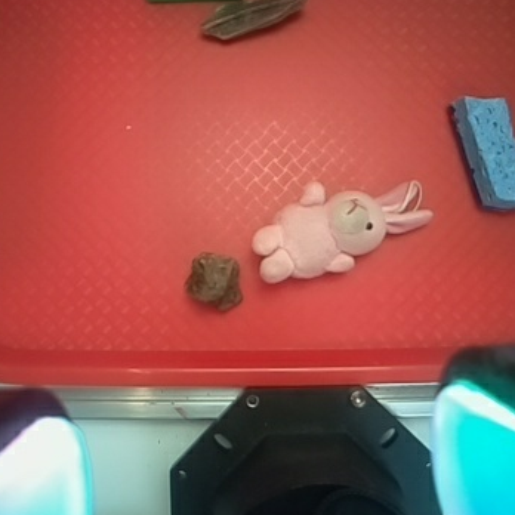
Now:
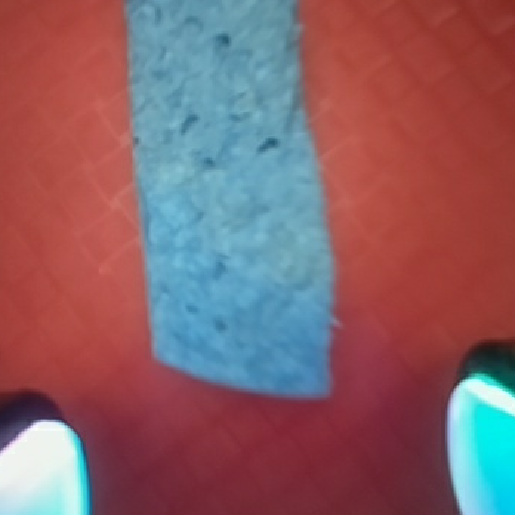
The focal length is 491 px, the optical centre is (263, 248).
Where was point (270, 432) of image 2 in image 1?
[507, 220]
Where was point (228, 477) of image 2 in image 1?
[500, 234]
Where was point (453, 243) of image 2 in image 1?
out of view
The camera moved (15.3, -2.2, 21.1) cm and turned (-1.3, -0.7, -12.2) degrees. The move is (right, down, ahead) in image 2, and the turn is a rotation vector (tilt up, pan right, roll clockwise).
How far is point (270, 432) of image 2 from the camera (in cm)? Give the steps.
Match in image 1: (507, 220)
Lens distortion: too large to triangulate
Estimated depth: about 8.2 cm
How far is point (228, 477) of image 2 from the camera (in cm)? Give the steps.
Match in image 1: (500, 234)
Lens distortion: small
Corrected for the turn = (500, 234) rotated by (1.3, 0.7, 12.2) degrees = (506, 274)
Shift in x = 506 - 228 = 278 px
Pixels from centre = 506 - 263 = 243 px
Depth = (focal length * move right - pixels from centre * move ahead) / shift = (491 * 15.3 - 243 * 21.1) / 278 = (7512.3 - 5127.3) / 278 = 2385 / 278 = 8.6 cm
